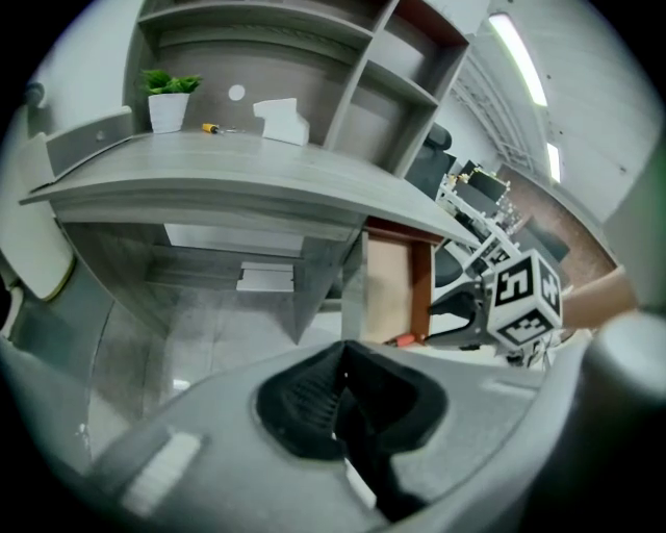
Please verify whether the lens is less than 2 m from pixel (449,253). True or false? true
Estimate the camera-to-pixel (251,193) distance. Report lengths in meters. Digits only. 0.122
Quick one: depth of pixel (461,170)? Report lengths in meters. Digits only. 2.704
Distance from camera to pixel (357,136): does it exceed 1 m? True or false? false
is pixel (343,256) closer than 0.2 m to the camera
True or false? false
